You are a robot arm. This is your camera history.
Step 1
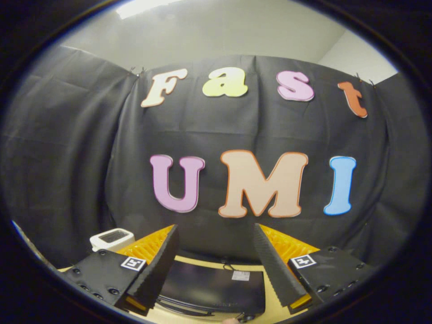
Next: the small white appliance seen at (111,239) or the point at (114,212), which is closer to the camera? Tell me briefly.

Pretty sure it's the small white appliance seen at (111,239).

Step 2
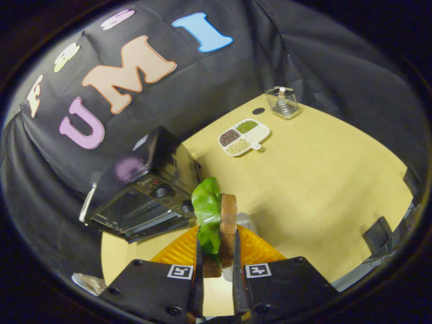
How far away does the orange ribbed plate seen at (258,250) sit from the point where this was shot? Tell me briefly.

84 millimeters, roughly.

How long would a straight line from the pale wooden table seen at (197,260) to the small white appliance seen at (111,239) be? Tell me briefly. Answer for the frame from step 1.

approx 403 millimeters

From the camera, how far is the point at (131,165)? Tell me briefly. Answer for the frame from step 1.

690 millimeters or so.

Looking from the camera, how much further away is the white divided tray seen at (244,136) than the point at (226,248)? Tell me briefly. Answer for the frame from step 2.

Around 335 millimeters, I think.

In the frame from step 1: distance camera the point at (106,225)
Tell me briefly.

It's about 598 millimeters away.

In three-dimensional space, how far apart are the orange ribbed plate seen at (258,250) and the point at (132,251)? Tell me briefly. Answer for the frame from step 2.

About 481 millimeters apart.

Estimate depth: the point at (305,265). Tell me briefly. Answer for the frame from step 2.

The camera is 51 millimeters from the point at (305,265).

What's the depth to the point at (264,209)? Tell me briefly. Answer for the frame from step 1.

It's roughly 541 millimeters from the lens.

